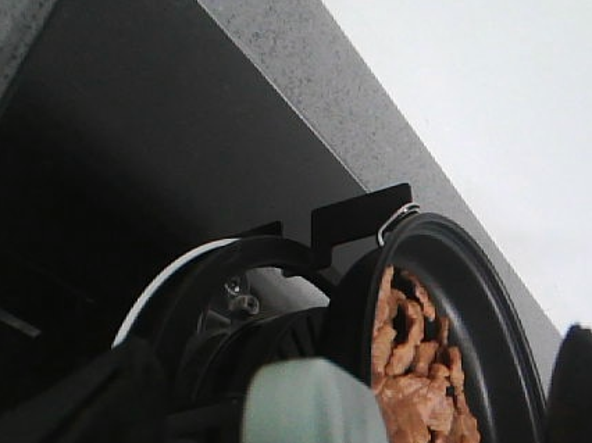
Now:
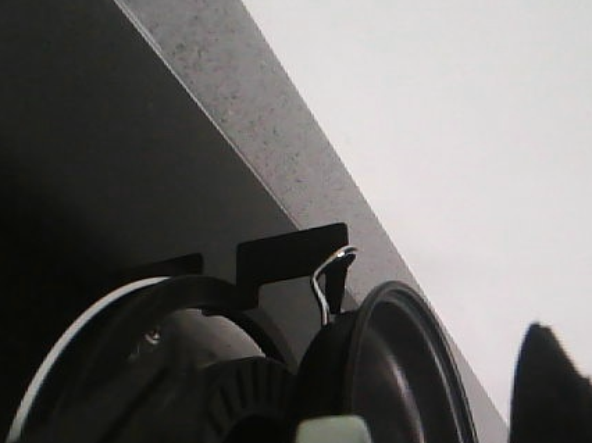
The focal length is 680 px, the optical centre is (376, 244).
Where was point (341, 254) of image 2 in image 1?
[403, 211]
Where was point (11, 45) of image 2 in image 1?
[103, 36]
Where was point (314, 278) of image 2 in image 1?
[380, 236]
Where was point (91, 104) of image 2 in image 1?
[174, 87]
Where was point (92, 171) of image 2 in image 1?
[176, 145]
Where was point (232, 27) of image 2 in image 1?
[306, 16]
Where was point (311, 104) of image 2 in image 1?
[388, 86]
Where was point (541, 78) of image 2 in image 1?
out of view
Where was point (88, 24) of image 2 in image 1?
[169, 17]
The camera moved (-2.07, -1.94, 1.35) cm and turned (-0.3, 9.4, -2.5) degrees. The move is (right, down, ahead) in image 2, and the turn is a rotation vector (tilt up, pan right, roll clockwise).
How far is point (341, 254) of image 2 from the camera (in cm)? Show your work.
Same point in image 1: (403, 211)
Lens distortion: small
With the camera's turn undone = (403, 211) rotated by (0.3, -9.4, 2.5) degrees = (293, 206)
Shift in x = 293 − 341 = -48 px
Pixels from centre = 293 − 376 = -83 px
Depth = (focal length × move right − pixels from centre × move ahead) / shift = (680 × (-2.07) − (-83) × 1.35) / (-48) = (-1407.6 − (-112.05)) / (-48) = -1295.55 / (-48) = 27.0 cm
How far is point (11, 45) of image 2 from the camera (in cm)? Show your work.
Same point in image 1: (103, 36)
Lens distortion: small
With the camera's turn undone = (103, 36) rotated by (0.3, -9.4, 2.5) degrees = (-27, -1)
Shift in y = -1 − 45 = -46 px
Pixels from centre = -1 − 244 = -245 px
Depth = (focal length × move down − pixels from centre × move ahead) / shift = (680 × (-1.94) − (-245) × 1.35) / (-46) = (-1319.2 − (-330.75)) / (-46) = -988.45 / (-46) = 21.5 cm
